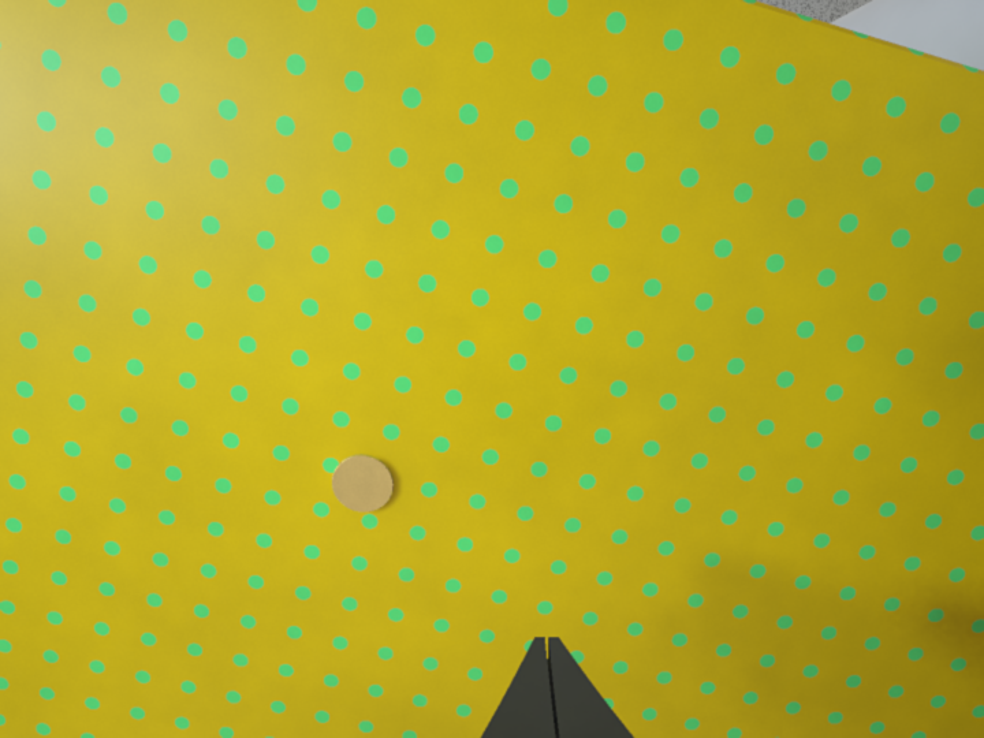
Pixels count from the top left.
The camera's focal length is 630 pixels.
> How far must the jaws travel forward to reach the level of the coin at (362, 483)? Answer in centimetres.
9.0 centimetres
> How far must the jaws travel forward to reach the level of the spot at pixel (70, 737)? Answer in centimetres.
8.6 centimetres
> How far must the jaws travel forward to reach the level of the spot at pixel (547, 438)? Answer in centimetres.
9.4 centimetres
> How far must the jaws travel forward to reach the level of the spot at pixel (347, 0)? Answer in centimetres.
9.9 centimetres
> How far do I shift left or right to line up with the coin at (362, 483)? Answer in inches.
2.5 inches left
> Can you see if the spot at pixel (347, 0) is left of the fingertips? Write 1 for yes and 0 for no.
1
